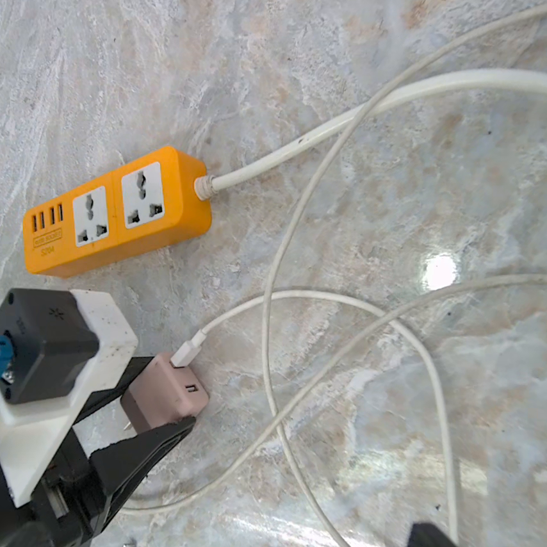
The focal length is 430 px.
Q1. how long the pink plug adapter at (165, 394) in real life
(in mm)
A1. 52

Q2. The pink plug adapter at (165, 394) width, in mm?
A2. 36

